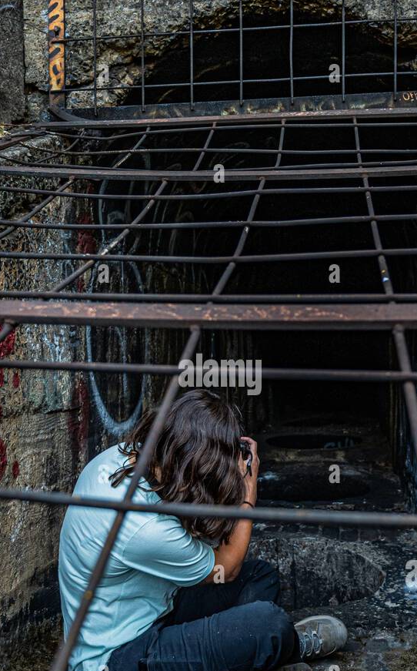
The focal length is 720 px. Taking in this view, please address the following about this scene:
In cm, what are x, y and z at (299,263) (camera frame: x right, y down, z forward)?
(123, -95, 978)

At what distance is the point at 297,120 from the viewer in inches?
156

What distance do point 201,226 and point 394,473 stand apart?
4.95m

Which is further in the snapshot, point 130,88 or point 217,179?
point 130,88

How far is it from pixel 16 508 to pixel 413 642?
6.77 ft

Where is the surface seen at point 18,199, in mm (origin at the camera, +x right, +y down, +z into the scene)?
(-896, -632, 3489)

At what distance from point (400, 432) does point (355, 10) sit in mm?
3800

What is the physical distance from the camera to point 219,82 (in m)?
4.41

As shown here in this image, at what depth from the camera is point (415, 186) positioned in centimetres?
256

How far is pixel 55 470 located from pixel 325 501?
2.79 metres

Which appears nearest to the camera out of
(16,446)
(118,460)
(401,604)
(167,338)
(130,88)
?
(118,460)

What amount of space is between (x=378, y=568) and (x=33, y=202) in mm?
2978

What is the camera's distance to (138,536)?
8.03 feet

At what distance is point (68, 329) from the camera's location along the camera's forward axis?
13.0 ft

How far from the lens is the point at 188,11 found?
15.1ft

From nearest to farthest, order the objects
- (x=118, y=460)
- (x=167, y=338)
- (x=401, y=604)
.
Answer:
1. (x=118, y=460)
2. (x=401, y=604)
3. (x=167, y=338)

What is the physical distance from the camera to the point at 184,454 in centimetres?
258

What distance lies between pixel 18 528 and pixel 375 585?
235cm

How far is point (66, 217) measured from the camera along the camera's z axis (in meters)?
4.00

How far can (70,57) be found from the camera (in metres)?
4.69

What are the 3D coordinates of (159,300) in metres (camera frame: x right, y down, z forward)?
(-0.14, -0.10, 2.05)

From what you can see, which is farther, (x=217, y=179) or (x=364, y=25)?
(x=364, y=25)

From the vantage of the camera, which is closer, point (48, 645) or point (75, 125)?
point (48, 645)
